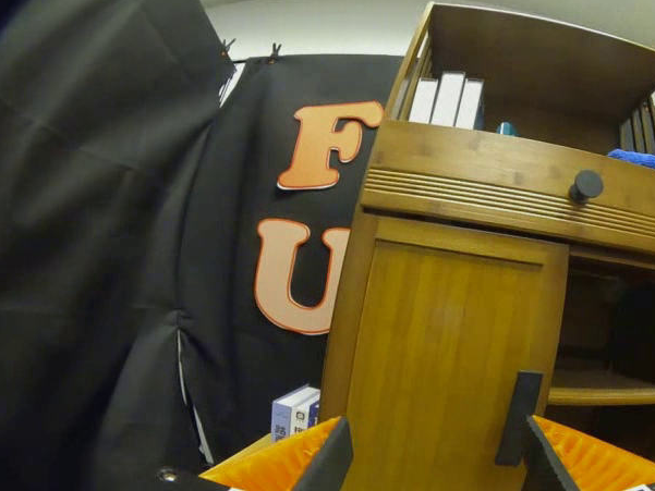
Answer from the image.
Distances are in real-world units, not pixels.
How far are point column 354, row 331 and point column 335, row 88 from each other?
around 83.3 centimetres
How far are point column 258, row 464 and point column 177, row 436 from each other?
around 100.1 centimetres
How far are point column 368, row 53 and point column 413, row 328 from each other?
around 100.0 centimetres
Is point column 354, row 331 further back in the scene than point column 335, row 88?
no
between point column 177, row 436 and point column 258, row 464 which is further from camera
point column 177, row 436
